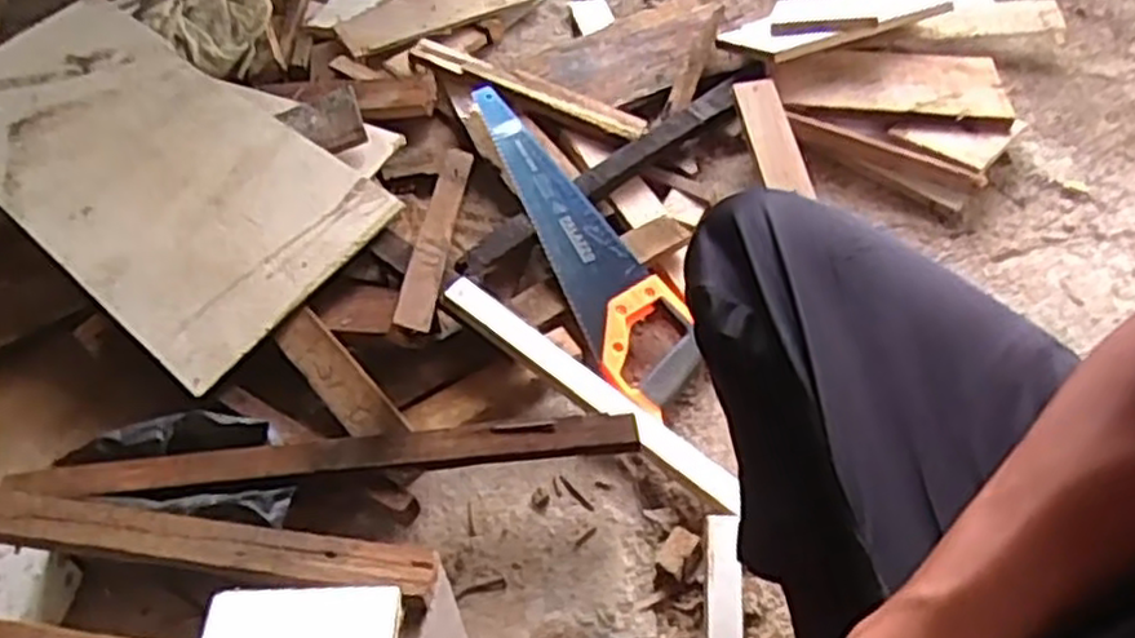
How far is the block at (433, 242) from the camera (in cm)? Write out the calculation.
Endpoints: (457, 148), (408, 336)
Actual size ~ 19.9 cm
Size in pixels = sqrt((457 - 408)**2 + (336 - 148)**2) = 194 px
Focal length ~ 890 px
Distance = focal length * actual size / size in pixels = 890 * 19.9 / 194 = 91.3 cm
